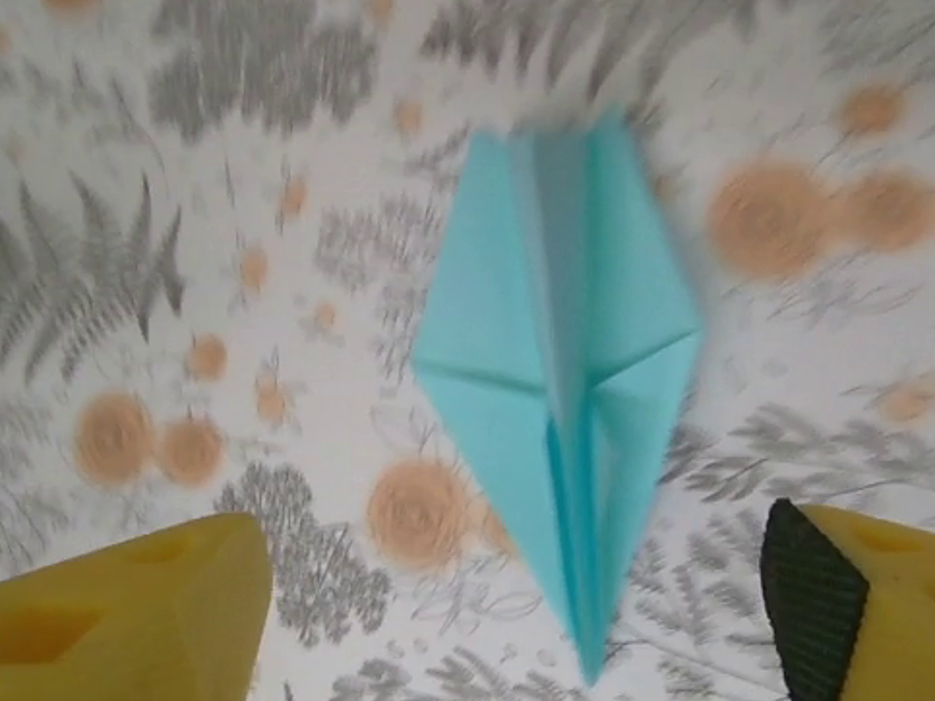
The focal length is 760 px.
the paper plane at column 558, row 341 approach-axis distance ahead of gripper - 15.5 cm
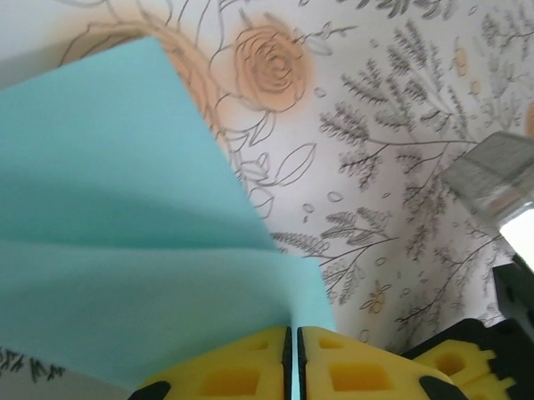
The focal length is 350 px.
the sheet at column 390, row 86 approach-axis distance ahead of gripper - 8.4 cm
